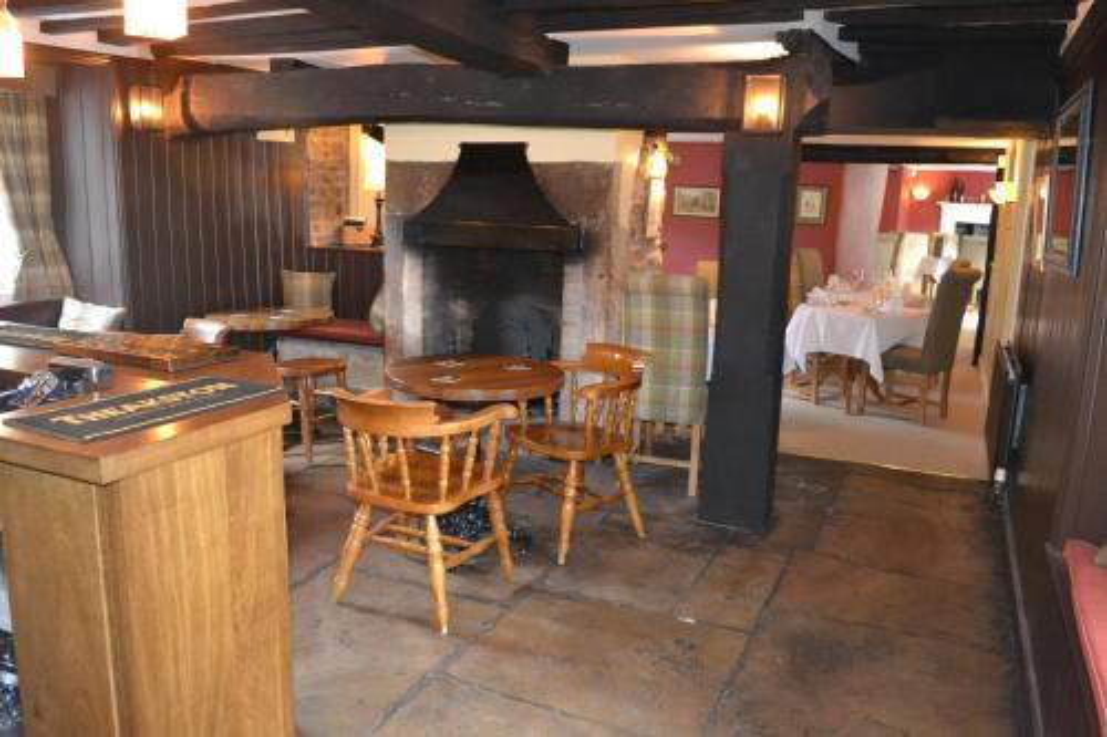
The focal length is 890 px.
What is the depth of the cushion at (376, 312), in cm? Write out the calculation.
Edge pixels: (378, 288), (378, 333)
Real span ≈ 30.5 cm
Span in pixels = 333 − 288 = 45 px
Distance from the camera = focal length × real span ÷ span in pixels = 890 × 30.5 ÷ 45 = 603.2 cm
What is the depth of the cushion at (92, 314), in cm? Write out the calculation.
Edge pixels: (60, 312), (121, 323)
Real span ≈ 35.4 cm
Span in pixels = √((121 − 60)² + (323 − 312)²) = 62 px
Distance from the camera = focal length × real span ÷ span in pixels = 890 × 35.4 ÷ 62 = 508.2 cm
